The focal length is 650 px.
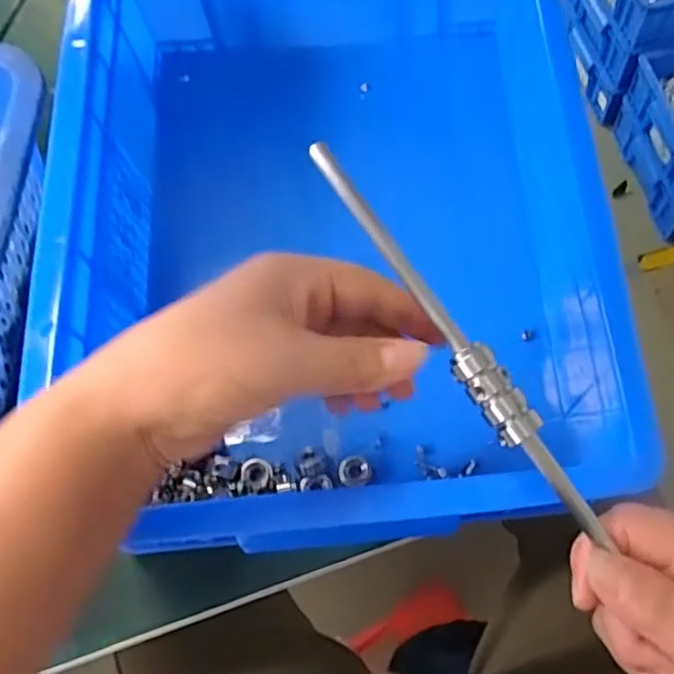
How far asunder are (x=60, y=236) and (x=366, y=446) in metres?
0.207

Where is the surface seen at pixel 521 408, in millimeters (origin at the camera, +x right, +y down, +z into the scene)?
(76, 29, 259)

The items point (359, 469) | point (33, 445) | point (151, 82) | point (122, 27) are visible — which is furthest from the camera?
point (151, 82)

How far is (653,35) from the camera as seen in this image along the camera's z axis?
3.961ft

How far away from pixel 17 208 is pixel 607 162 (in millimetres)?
1323

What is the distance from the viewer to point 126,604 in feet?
1.322

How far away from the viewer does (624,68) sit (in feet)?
4.279

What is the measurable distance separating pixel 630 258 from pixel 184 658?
1.158 metres

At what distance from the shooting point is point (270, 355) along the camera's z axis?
0.794ft

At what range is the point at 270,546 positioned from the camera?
1.094 ft

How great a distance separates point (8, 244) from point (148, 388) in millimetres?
192

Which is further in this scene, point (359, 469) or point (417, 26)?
point (417, 26)

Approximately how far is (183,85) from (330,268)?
33.3 cm

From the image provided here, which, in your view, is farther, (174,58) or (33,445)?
(174,58)

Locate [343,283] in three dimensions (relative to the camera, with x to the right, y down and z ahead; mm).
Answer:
(4, -22, 274)

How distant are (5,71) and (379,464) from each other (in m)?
0.322

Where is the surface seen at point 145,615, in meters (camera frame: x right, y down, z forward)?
(-0.112, 0.167, 0.403)

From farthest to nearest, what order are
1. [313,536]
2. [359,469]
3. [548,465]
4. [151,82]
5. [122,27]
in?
1. [151,82]
2. [122,27]
3. [359,469]
4. [313,536]
5. [548,465]

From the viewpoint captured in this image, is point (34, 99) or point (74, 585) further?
point (34, 99)

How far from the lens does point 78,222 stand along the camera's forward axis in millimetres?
384

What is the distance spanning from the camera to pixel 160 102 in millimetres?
527

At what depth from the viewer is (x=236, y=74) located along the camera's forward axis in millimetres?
541

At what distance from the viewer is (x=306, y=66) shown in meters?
0.538
